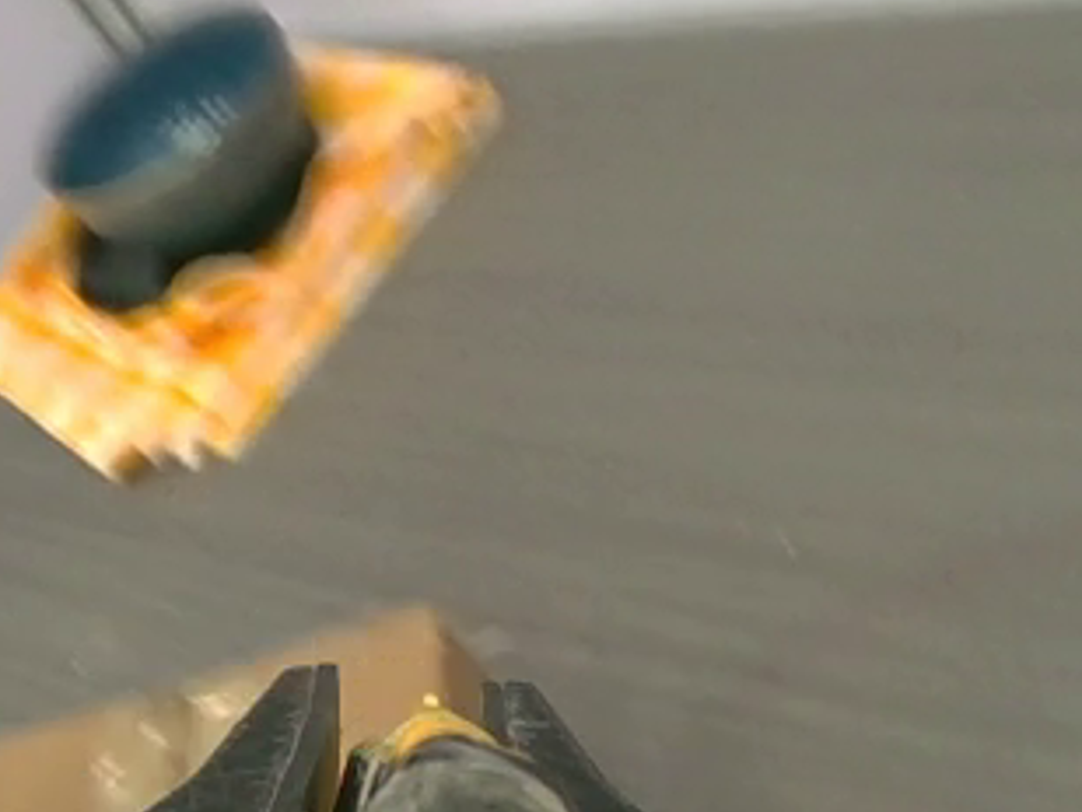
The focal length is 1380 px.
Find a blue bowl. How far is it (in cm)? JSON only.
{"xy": [232, 141], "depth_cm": 62.6}
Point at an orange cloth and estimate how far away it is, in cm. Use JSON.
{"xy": [180, 379], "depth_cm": 63.7}
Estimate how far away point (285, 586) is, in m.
0.554
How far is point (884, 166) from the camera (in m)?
0.530
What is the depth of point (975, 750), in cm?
38.6
